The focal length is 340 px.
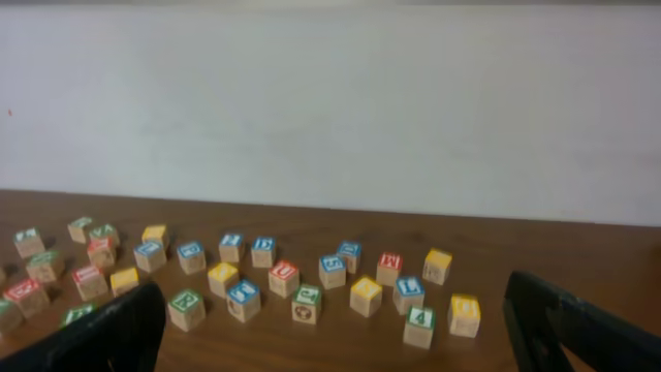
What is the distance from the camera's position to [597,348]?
0.063 m

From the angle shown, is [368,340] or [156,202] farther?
[156,202]

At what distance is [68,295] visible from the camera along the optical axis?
445mm

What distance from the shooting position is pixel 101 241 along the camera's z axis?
19.75 inches

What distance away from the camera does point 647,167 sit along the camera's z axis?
566 millimetres

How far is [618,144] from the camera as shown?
21.81 inches

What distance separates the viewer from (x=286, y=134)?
0.607 meters

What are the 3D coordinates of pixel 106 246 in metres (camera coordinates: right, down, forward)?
(-0.325, 0.092, 0.492)

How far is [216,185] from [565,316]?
656 millimetres

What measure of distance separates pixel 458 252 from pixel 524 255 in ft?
0.339

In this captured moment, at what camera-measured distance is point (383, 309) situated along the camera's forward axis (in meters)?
0.429

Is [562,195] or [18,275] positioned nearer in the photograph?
[18,275]

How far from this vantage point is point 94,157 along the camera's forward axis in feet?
2.192

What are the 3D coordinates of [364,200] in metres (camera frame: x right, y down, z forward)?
(0.072, 0.033, 0.649)

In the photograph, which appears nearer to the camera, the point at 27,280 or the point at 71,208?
the point at 27,280

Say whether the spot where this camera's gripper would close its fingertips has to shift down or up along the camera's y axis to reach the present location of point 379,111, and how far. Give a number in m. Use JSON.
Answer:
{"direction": "up", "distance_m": 0.159}

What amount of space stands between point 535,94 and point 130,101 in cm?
69.8

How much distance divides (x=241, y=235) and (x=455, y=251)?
343 mm

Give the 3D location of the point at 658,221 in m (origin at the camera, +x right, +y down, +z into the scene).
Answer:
(0.603, 0.068, 0.605)

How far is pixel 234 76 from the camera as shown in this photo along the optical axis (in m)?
0.571

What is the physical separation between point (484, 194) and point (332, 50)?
0.376 meters

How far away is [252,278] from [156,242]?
168mm

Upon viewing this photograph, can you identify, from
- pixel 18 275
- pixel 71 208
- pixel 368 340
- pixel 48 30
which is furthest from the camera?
pixel 71 208

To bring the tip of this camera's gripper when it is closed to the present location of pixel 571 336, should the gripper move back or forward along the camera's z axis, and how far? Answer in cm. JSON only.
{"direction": "back", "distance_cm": 2.6}

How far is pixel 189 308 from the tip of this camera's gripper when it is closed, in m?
0.354

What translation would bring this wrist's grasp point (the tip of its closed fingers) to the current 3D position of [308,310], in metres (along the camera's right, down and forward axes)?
(-0.022, 0.116, 0.305)

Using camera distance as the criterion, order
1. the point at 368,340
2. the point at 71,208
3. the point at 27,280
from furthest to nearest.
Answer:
the point at 71,208 → the point at 27,280 → the point at 368,340
